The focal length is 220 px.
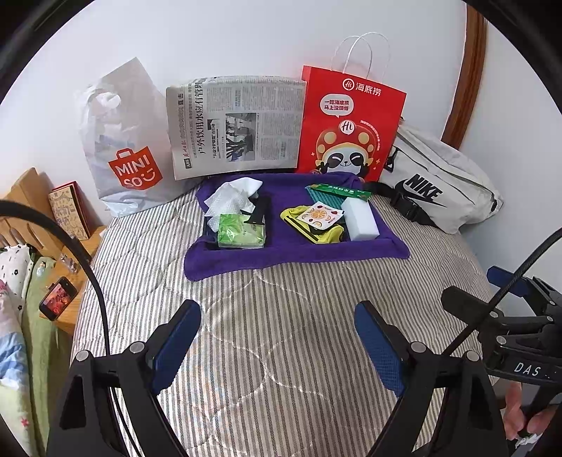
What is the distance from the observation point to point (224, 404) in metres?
0.20

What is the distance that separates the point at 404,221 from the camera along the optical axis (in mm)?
455

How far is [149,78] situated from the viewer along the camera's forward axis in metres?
0.23

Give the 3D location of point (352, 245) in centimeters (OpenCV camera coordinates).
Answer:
(12.4, 0.3, 34.1)

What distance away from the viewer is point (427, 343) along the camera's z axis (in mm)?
260

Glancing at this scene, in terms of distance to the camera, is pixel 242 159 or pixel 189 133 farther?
pixel 242 159

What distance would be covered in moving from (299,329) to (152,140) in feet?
1.25

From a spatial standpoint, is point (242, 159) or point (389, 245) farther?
point (242, 159)

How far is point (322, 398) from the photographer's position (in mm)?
216

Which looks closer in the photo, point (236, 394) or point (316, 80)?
point (236, 394)

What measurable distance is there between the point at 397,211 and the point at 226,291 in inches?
17.30

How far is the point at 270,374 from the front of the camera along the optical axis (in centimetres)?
23.5

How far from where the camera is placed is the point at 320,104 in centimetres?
36.2

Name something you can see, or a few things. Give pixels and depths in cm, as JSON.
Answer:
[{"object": "white sponge block", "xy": [360, 220], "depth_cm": 37.2}, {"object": "white waist bag", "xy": [439, 179], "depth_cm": 39.8}, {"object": "purple towel", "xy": [292, 255], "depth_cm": 33.3}, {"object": "crumpled white tissue", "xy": [230, 197], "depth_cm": 36.0}, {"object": "green tissue pack", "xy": [241, 236], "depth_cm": 32.9}, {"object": "bed", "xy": [281, 334], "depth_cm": 27.3}]

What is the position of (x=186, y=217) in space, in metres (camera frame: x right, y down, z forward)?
(-0.183, -0.054, 0.405)

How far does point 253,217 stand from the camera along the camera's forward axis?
0.35 metres

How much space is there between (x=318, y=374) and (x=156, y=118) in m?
0.46

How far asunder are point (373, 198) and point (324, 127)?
217 mm
